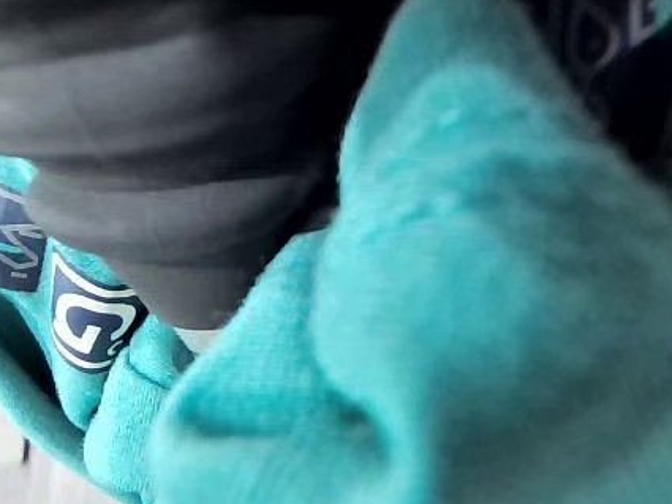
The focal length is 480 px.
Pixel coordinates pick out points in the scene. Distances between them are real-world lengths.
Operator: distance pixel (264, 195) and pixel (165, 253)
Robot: about 0.017m
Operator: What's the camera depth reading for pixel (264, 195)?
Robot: about 0.055m
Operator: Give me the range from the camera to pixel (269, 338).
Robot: about 0.048m
